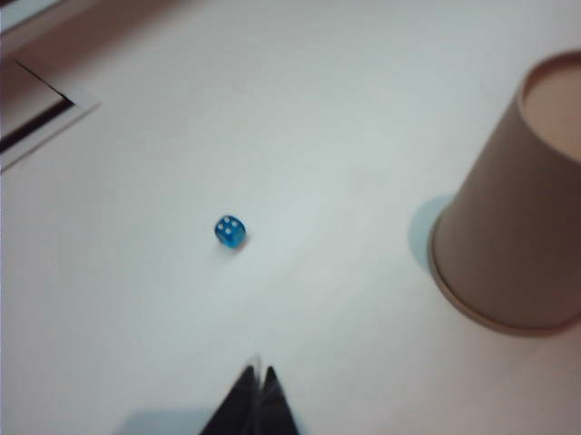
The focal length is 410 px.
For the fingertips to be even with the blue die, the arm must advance 110 mm.
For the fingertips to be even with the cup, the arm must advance 56 mm.
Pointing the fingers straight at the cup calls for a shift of 80 mm right and 3 mm up.
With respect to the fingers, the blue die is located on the left.
